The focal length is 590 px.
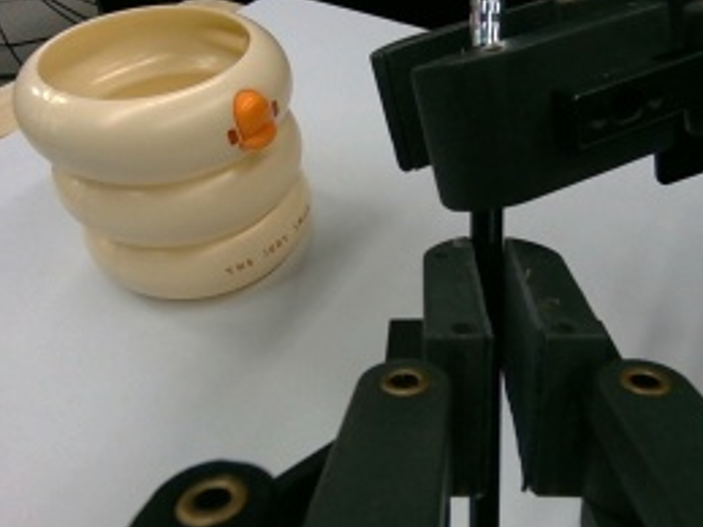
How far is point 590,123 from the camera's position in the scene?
8.3 cm

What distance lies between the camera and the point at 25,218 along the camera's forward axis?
0.345 metres

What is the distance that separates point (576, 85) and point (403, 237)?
215mm

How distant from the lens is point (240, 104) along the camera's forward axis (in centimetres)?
22.1

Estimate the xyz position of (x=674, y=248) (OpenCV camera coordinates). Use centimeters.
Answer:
(15.7, -0.7, 26.6)

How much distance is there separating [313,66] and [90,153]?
23.8 centimetres

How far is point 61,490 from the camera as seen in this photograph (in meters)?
0.231

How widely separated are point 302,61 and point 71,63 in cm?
20.2

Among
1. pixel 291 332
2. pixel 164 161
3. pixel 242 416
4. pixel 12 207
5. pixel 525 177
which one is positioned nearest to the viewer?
pixel 525 177

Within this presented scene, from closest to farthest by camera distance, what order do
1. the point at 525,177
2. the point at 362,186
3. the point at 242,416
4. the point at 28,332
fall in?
the point at 525,177 → the point at 242,416 → the point at 28,332 → the point at 362,186

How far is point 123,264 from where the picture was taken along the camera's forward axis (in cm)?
27.1

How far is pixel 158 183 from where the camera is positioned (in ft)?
0.745

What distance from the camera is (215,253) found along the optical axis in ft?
0.842

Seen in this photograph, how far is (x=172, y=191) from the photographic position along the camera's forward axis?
23.2 centimetres

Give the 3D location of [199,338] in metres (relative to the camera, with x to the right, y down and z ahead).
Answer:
(-0.065, 0.032, 0.271)

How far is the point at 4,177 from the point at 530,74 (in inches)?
14.68

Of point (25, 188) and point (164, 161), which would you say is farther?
point (25, 188)

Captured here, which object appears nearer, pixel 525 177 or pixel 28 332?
pixel 525 177

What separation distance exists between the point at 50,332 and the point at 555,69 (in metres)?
0.268

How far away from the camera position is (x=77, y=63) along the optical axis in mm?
261

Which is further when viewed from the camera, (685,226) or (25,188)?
(25,188)

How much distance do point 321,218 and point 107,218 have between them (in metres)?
0.105

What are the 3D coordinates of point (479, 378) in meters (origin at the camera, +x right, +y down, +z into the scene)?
(0.015, 0.014, 0.070)
